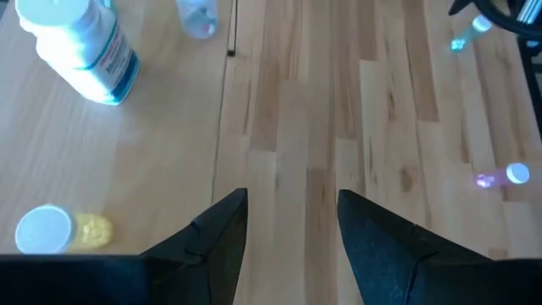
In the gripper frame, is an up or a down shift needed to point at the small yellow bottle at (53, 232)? It's down.
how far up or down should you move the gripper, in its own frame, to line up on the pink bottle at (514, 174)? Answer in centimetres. It's 9.3 cm down.
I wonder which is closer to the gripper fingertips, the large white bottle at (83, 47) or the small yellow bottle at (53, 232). It's the small yellow bottle that's closer.
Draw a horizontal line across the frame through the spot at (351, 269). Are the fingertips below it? No.
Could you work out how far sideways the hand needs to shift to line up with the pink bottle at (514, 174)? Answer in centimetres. Best guess: 31.0 cm right.
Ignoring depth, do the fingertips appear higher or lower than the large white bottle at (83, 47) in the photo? In the photo, the fingertips appear lower than the large white bottle at (83, 47).
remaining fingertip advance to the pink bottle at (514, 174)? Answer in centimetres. About 23.5 cm, forward only.
